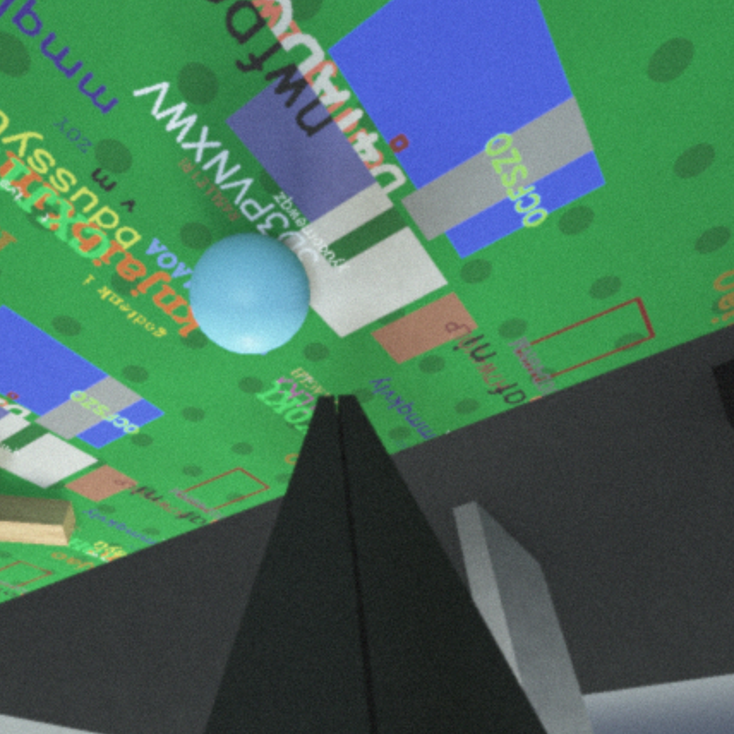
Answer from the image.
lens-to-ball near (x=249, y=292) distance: 14.5cm
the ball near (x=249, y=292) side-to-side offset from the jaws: left by 2.0cm
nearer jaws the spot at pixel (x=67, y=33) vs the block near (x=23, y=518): the spot at pixel (x=67, y=33)
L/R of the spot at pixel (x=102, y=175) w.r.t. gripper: left
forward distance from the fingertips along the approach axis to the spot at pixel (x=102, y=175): 8.1cm
